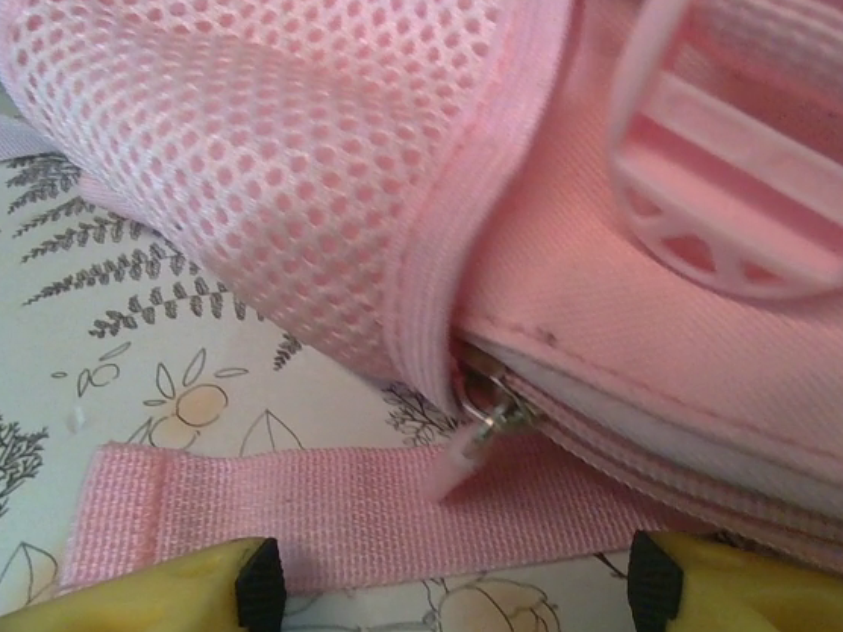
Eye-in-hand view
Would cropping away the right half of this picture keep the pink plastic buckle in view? No
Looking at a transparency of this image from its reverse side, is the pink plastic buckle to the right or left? Left
